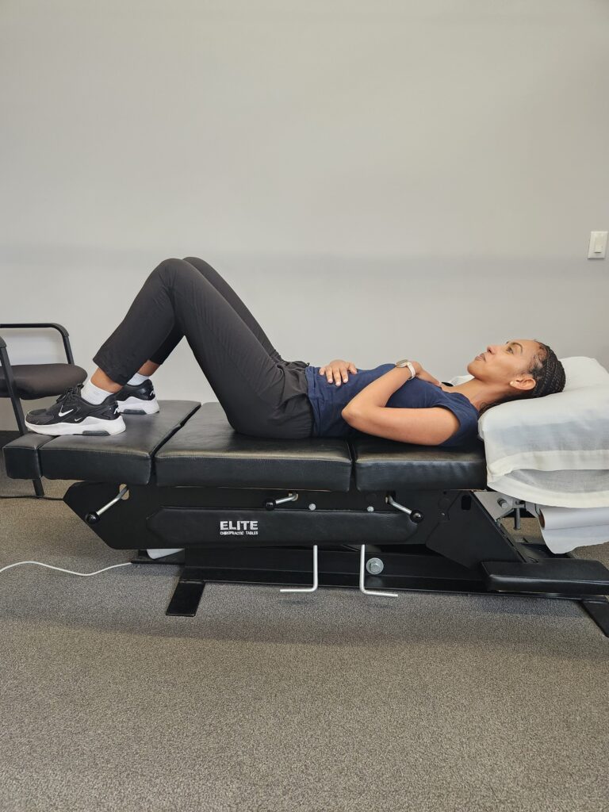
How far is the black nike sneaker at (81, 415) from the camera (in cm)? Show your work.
Edge pixels: (25, 420), (122, 418)
Physical span across the view ≈ 27.3 cm
Span in the image = sqrt((122 - 25)^2 + (420 - 418)^2) = 97 px
Focal length ≈ 540 px
Depth = focal length * physical span / span in the image = 540 * 27.3 / 97 = 152.0 cm
